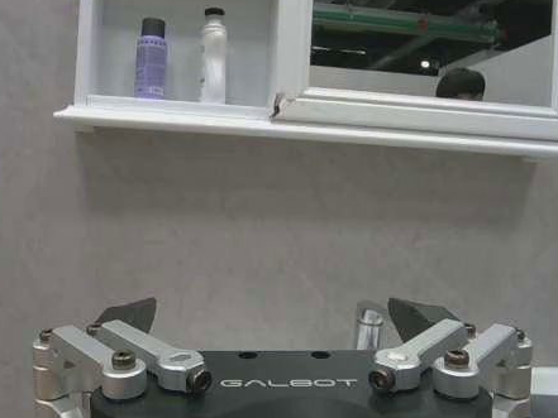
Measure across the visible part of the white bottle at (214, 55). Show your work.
True span ≈ 14.2 cm
Edge pixels: (213, 103), (215, 8)
Span in pixels = √((215 − 213)² + (103 − 8)²) = 95 px
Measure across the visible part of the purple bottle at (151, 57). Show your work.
True span ≈ 11.7 cm
Edge pixels: (149, 97), (154, 18)
Span in pixels = √((154 − 149)² + (97 − 18)²) = 79 px
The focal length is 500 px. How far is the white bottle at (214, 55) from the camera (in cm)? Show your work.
Distance from the camera = focal length × true span ÷ span in pixels = 500 × 14.2 ÷ 95 = 74.7 cm
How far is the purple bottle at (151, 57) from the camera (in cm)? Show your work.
Distance from the camera = focal length × true span ÷ span in pixels = 500 × 11.7 ÷ 79 = 74.1 cm
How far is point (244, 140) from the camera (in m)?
0.81
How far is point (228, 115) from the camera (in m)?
0.71
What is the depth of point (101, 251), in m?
0.79
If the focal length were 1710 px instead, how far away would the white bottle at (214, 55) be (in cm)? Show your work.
Distance from the camera = focal length × true span ÷ span in pixels = 1710 × 14.2 ÷ 95 = 255.6 cm
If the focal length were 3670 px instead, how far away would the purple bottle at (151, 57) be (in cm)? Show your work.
Distance from the camera = focal length × true span ÷ span in pixels = 3670 × 11.7 ÷ 79 = 543.5 cm
